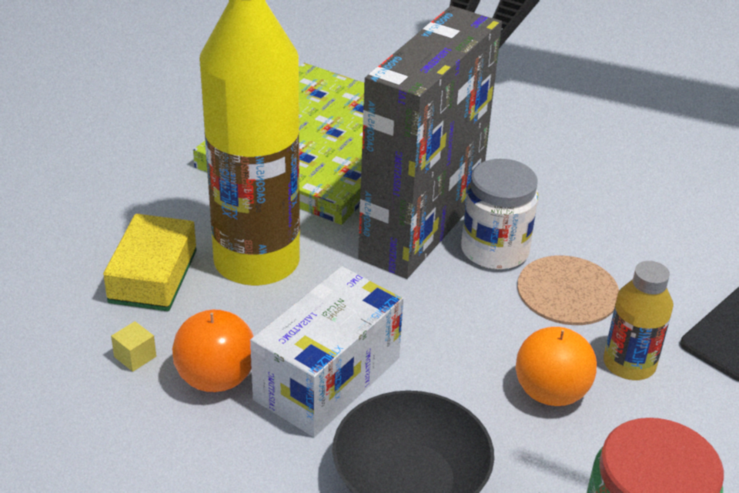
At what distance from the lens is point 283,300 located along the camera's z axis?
1.112 metres

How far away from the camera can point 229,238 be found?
3.600 feet

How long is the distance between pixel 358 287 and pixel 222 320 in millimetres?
123

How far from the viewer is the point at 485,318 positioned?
3.616 ft

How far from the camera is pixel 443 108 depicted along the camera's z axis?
41.99 inches

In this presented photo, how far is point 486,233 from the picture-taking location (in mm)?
1127

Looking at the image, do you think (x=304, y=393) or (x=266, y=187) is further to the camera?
(x=266, y=187)

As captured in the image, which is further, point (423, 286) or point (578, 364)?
point (423, 286)

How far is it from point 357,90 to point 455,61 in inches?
12.92

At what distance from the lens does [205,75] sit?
99.9 centimetres

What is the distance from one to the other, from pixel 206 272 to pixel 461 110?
30.0 cm

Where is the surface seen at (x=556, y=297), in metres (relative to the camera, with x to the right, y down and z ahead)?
(0.185, 0.050, 1.123)

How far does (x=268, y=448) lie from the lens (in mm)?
967

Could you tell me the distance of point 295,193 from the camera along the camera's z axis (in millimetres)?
1090

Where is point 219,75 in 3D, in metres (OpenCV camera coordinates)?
(-0.130, -0.148, 0.985)

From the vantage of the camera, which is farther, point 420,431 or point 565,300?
point 565,300

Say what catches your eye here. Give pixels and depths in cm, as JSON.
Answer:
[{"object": "jar", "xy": [499, 213], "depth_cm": 110.8}, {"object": "bottle", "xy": [640, 323], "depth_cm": 100.0}]

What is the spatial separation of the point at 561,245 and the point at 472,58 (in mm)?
233
